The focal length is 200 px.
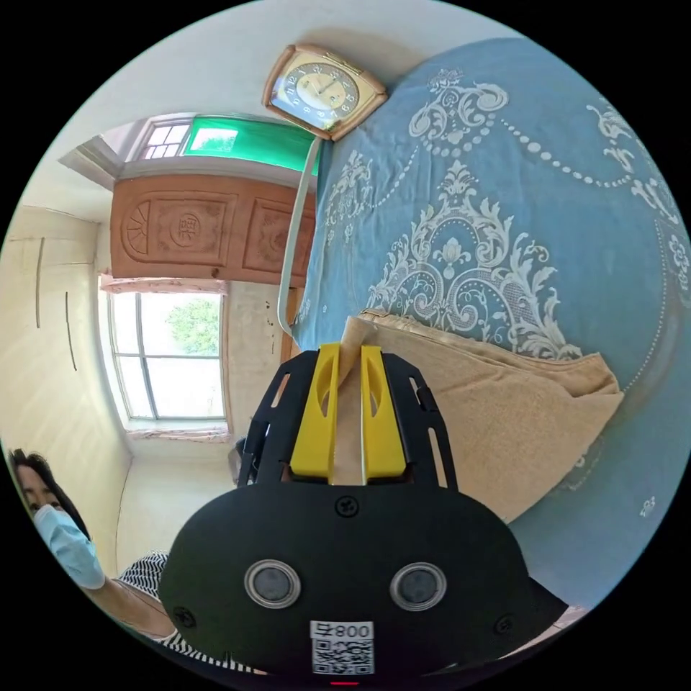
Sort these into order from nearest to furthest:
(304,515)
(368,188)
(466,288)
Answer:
(304,515)
(466,288)
(368,188)

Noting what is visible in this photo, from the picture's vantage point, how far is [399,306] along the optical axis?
0.448m

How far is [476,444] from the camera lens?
251 millimetres

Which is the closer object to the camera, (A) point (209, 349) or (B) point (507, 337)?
(B) point (507, 337)

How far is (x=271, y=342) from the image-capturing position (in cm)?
392.2

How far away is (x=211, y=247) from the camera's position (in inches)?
73.49

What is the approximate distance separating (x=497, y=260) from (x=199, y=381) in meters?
4.773

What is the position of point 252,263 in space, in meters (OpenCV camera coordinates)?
(-1.205, -1.145, 2.269)

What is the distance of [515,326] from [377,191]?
1.804 feet

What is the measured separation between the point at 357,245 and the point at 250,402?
4405 mm

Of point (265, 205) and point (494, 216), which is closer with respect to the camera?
point (494, 216)

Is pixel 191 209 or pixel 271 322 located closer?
pixel 191 209

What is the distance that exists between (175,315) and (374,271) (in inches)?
156.23

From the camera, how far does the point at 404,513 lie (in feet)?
0.145

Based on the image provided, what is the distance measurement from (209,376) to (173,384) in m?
0.855

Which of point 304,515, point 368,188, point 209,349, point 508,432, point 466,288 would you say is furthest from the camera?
point 209,349

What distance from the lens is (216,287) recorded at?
2.934 metres

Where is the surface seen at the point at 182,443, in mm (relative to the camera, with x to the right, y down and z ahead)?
(-3686, 1982, 3382)

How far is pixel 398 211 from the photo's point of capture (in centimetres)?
43.4

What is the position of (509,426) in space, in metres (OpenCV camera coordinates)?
(0.219, 0.098, 0.212)

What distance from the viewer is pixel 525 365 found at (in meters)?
0.203

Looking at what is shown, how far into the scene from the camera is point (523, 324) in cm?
22.1

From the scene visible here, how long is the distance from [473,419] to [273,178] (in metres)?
2.747
